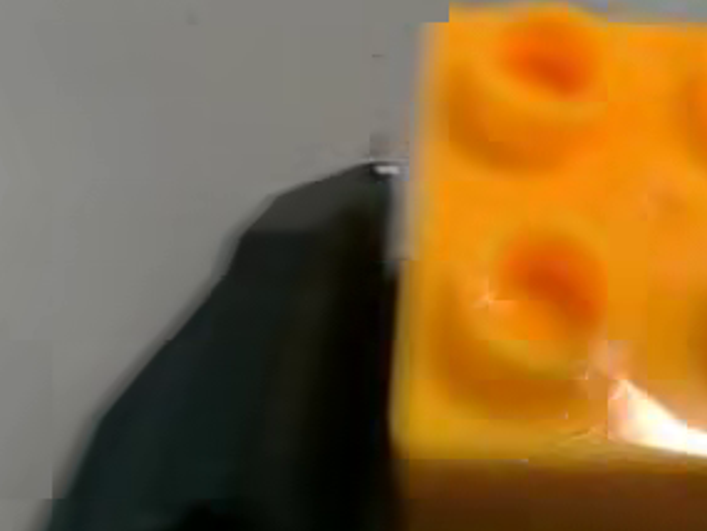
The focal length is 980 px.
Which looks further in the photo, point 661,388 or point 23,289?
point 23,289

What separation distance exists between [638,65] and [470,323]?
1.05 inches

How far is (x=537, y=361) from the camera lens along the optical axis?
0.208 ft

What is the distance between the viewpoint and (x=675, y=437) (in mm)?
64

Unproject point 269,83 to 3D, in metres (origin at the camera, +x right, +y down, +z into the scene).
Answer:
(-0.010, -0.021, 0.117)

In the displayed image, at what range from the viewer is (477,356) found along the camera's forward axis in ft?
0.21

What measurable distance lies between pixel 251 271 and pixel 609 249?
0.03 m

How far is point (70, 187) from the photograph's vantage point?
0.11m

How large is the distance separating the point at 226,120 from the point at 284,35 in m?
0.01

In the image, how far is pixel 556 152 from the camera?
0.07 meters

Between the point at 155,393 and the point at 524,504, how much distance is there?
0.089 feet

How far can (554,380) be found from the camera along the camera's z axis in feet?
0.21

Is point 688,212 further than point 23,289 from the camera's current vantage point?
No

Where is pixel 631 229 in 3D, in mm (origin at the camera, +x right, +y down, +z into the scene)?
(20, -2, 69)

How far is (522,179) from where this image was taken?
0.236 feet

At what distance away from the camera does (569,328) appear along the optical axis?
0.07 meters

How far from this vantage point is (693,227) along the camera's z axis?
6.9 cm

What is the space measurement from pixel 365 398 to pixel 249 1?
6.1 cm

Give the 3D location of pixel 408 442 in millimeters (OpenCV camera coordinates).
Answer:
(4, 11, 66)
